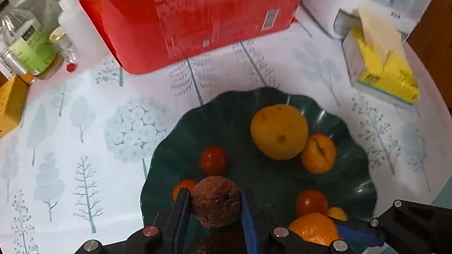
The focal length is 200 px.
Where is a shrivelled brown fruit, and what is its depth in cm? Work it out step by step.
Position in the image: (216, 197)
Edges: (192, 202), (240, 202)
Size in the image = 240 - 192 = 48 px
Physical size: about 2.7 cm
Depth = focal length * physical size / size in the image = 200 * 2.7 / 48 = 11.2 cm
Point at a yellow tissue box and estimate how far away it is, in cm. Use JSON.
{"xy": [367, 77], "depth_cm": 20.1}
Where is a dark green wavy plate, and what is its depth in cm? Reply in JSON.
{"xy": [221, 124], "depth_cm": 20.4}
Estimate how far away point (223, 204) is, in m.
0.104
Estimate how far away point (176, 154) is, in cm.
19.0
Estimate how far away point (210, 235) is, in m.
0.144
